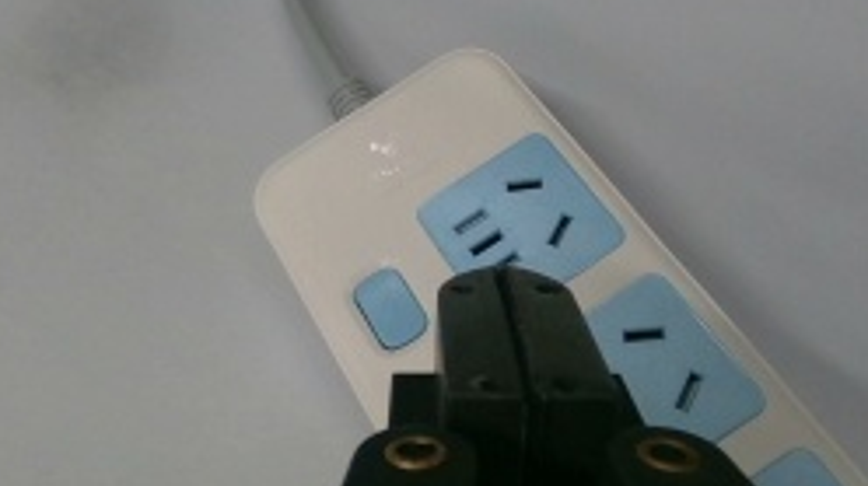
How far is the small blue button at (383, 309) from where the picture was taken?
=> Close to 6.4 inches.
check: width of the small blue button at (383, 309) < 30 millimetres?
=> yes
